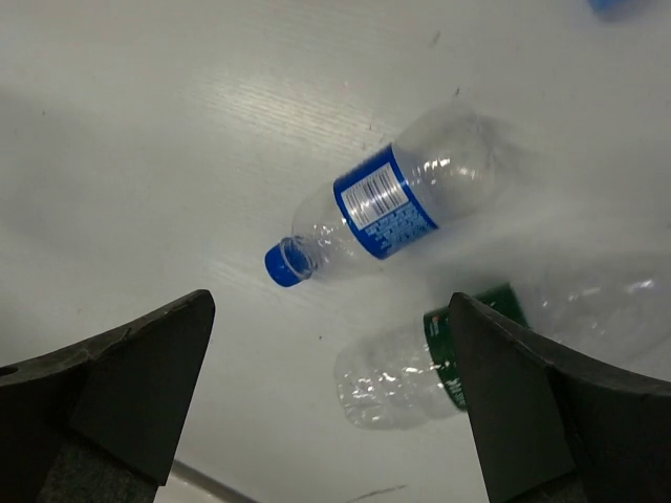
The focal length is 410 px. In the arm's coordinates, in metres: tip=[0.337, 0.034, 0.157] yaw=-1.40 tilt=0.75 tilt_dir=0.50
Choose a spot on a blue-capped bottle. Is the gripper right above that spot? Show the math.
Blue-capped bottle: pixel (377, 216)
Going straight down, the gripper lands at: (383, 253)
Error right in the image ~ -0.001 m
Error up in the image ~ 0.023 m
Image right, in the arm's axes = (cos(yaw), sin(yaw)) = (cos(-1.40), sin(-1.40)) = (0.170, -0.985)
Image up, in the arm's axes = (-sin(yaw), cos(yaw)) = (0.985, 0.170)
Move = error right * image right + error up * image up = -0.001 * (0.170, -0.985) + 0.023 * (0.985, 0.170) = (0.022, 0.005) m
New position = tip + move = (0.337, 0.034) + (0.022, 0.005) = (0.359, 0.039) m
Distance to move = sqrt(0.022**2 + 0.005**2) = 0.023 m
Lined up (within 0.02 m)? 0.023 >= 0.02, so no
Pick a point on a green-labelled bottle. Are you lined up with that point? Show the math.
Green-labelled bottle: pixel (441, 351)
Going straight down, the gripper lands at: (383, 253)
Error right in the image ~ 0.036 m
Error up in the image ~ -0.051 m
Image right, in the arm's axes = (cos(yaw), sin(yaw)) = (cos(-1.40), sin(-1.40)) = (0.170, -0.985)
Image up, in the arm's axes = (-sin(yaw), cos(yaw)) = (0.985, 0.170)
Move = error right * image right + error up * image up = 0.036 * (0.170, -0.985) + (-0.051) * (0.985, 0.170) = (-0.044, -0.044) m
New position = tip + move = (0.337, 0.034) + (-0.044, -0.044) = (0.293, -0.010) m
Distance to move = sqrt((-0.044)**2 + (-0.044)**2) = 0.062 m
Lined up (within 0.02 m)? 0.062 >= 0.02, so no
